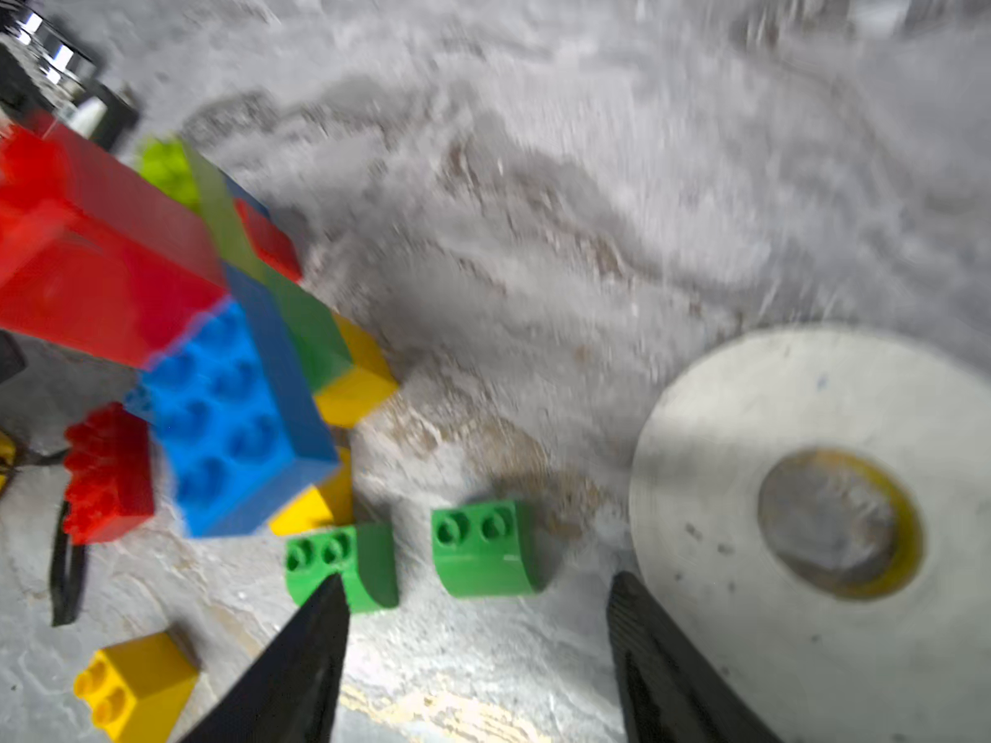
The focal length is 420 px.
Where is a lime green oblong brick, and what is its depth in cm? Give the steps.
Pixel: (484, 550)
Opposite edges: (478, 504), (489, 595)
Size in the image = √((489 − 478)² + (595 − 504)²) = 92 px
Actual size ≈ 3.2 cm
Depth = focal length × actual size / size in the image = 420 × 3.2 / 92 = 14.6 cm
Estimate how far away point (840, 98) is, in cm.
17.7
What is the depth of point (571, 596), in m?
0.156
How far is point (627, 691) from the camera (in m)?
0.086
